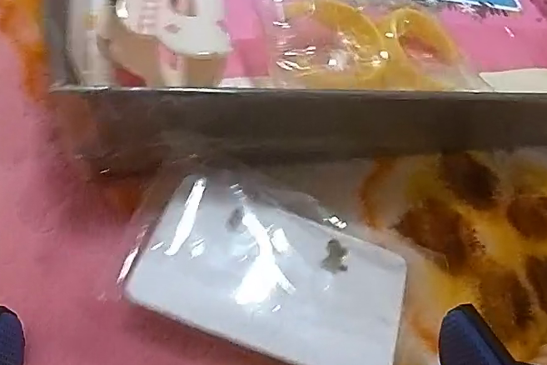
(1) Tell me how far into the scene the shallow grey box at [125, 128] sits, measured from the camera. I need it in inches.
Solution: That's 4.8 inches.
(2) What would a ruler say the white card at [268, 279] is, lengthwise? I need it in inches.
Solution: I make the white card at [268, 279] about 2.6 inches.
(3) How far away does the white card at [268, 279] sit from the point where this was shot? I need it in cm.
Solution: I'd say 11.8 centimeters.
